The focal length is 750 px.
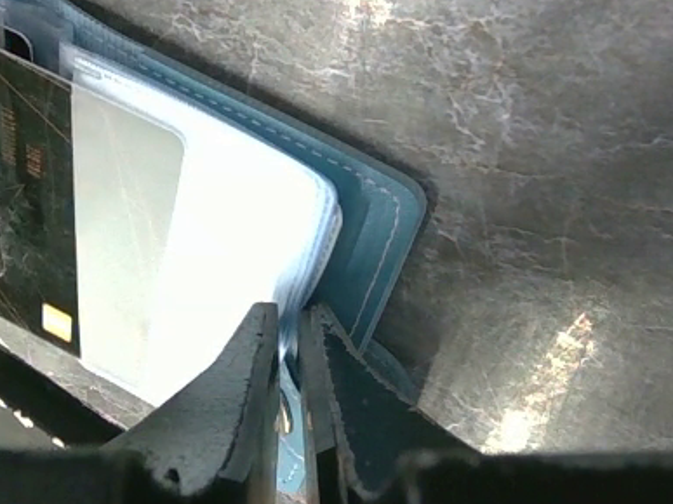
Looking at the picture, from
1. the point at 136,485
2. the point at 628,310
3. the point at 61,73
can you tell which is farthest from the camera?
the point at 61,73

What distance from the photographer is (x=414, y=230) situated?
132 millimetres

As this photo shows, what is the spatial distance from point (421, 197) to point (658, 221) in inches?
1.44

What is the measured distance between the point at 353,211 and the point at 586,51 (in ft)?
0.161

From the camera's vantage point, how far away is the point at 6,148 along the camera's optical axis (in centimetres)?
15.9

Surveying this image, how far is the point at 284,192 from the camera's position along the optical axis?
0.137 m

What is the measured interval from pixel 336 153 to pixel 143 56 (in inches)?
1.65

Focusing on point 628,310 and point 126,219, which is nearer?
point 628,310

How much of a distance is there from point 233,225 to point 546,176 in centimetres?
6.1

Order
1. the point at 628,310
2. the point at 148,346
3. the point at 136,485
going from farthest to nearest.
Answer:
the point at 148,346, the point at 628,310, the point at 136,485

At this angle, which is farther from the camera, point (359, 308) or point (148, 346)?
point (148, 346)

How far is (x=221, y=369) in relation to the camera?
0.344 ft

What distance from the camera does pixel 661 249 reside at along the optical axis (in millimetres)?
114

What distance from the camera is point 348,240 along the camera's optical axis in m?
0.139

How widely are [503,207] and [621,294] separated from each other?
0.023 meters

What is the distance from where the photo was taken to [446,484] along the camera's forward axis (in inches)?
1.30

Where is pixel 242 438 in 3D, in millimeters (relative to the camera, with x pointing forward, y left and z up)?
(80, 10, -20)

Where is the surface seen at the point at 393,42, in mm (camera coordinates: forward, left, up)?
(115, -9, 32)

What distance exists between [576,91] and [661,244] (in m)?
0.027

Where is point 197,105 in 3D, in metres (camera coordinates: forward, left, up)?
(0.137, 0.026, 0.027)

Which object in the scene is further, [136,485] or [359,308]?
[359,308]

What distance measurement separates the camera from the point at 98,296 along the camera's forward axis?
179 mm

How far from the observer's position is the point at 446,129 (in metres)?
0.120
